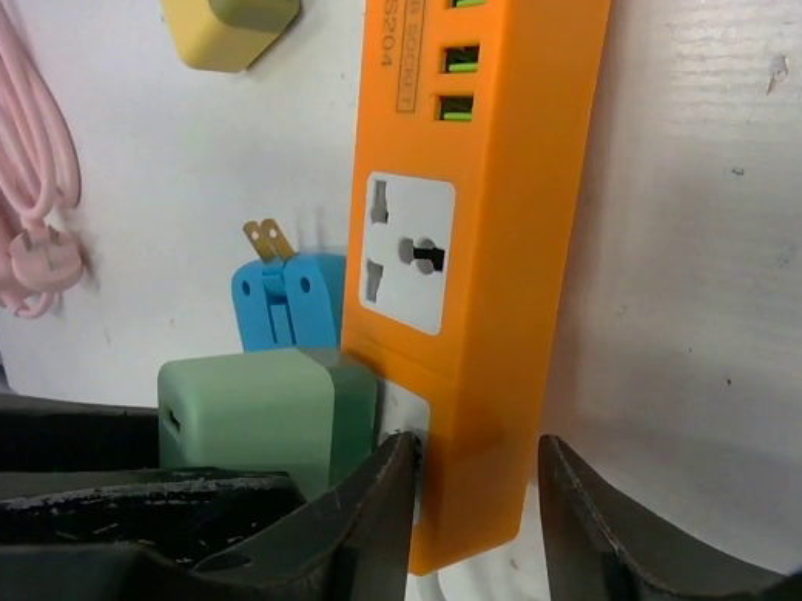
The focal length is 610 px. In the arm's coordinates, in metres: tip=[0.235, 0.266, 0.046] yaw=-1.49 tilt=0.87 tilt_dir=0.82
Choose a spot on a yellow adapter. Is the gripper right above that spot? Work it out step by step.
Yellow adapter: at (227, 28)
Going straight down, the gripper lands at: (478, 449)
Offset right in the image ≈ -0.115 m
Offset up in the image ≈ 0.114 m
Image right, in the arm's axes = (cos(yaw), sin(yaw)) = (cos(-1.49), sin(-1.49)) = (0.081, -0.997)
Image up, in the arm's axes = (-sin(yaw), cos(yaw)) = (0.997, 0.081)
Move = offset right × image right + offset up × image up = -0.115 × (0.081, -0.997) + 0.114 × (0.997, 0.081) = (0.104, 0.124) m
Target = tip + move = (0.235, 0.266) + (0.104, 0.124) = (0.339, 0.390) m
Length of the move = √(0.104² + 0.124²) = 0.162 m
Lined up (within 0.02 m)? 0.162 ≥ 0.02, so no
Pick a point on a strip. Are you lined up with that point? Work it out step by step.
Strip: at (465, 228)
Going straight down, the gripper lands at: (478, 449)
Offset right in the image ≈ 0.004 m
Offset up in the image ≈ 0.053 m
Image right, in the arm's axes = (cos(yaw), sin(yaw)) = (cos(-1.49), sin(-1.49)) = (0.081, -0.997)
Image up, in the arm's axes = (-sin(yaw), cos(yaw)) = (0.997, 0.081)
Move = offset right × image right + offset up × image up = 0.004 × (0.081, -0.997) + 0.053 × (0.997, 0.081) = (0.053, 0.000) m
Target = tip + move = (0.235, 0.266) + (0.053, 0.000) = (0.288, 0.266) m
Length of the move = √(0.053² + 0.000²) = 0.053 m
Lined up (within 0.02 m)? 0.053 ≥ 0.02, so no
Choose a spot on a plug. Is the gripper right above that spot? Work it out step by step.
Plug: at (264, 421)
Going straight down, the gripper lands at: (478, 449)
Offset right in the image ≈ -0.025 m
Offset up in the image ≈ 0.013 m
Image right, in the arm's axes = (cos(yaw), sin(yaw)) = (cos(-1.49), sin(-1.49)) = (0.081, -0.997)
Image up, in the arm's axes = (-sin(yaw), cos(yaw)) = (0.997, 0.081)
Move = offset right × image right + offset up × image up = -0.025 × (0.081, -0.997) + 0.013 × (0.997, 0.081) = (0.011, 0.026) m
Target = tip + move = (0.235, 0.266) + (0.011, 0.026) = (0.246, 0.292) m
Length of the move = √(0.011² + 0.026²) = 0.028 m
Lined up (within 0.02 m)? 0.028 ≥ 0.02, so no
